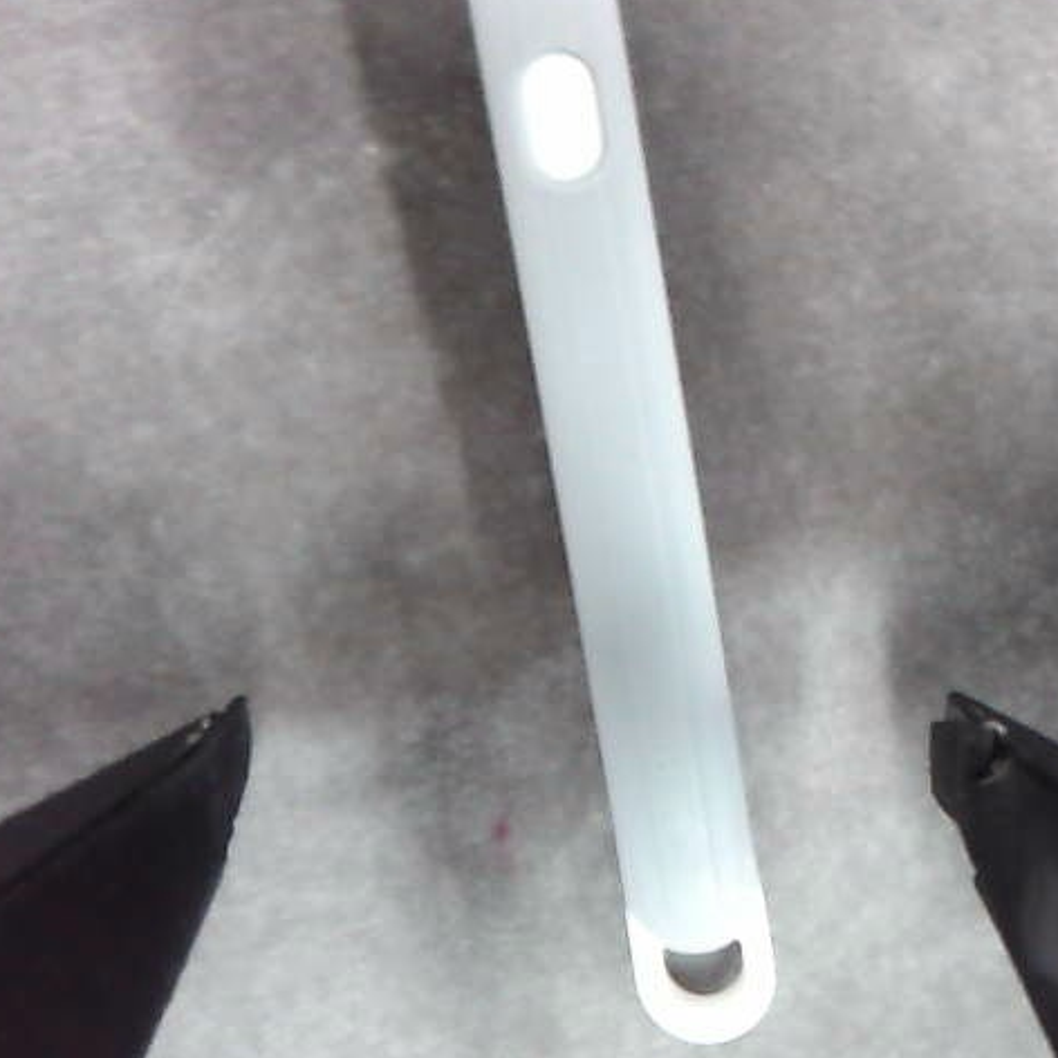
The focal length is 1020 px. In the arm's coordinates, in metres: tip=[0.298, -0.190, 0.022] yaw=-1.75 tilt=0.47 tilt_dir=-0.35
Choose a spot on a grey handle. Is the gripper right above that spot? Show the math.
Grey handle: pixel (615, 550)
Spot straight below the gripper: (596, 731)
Offset right in the image ≈ 0.002 m
Offset up in the image ≈ 0.023 m
Image right, in the arm's axes = (cos(yaw), sin(yaw)) = (cos(-1.75), sin(-1.75)) = (-0.178, -0.984)
Image up, in the arm's axes = (-sin(yaw), cos(yaw)) = (0.984, -0.178)
Move = offset right × image right + offset up × image up = 0.002 × (-0.178, -0.984) + 0.023 × (0.984, -0.178) = (0.022, -0.006) m
Target = tip + move = (0.298, -0.190) + (0.022, -0.006) = (0.320, -0.196) m
Distance to move = √(0.022² + (-0.006)²) = 0.023 m
Lined up (within 0.02 m)? 0.023 ≥ 0.02, so no
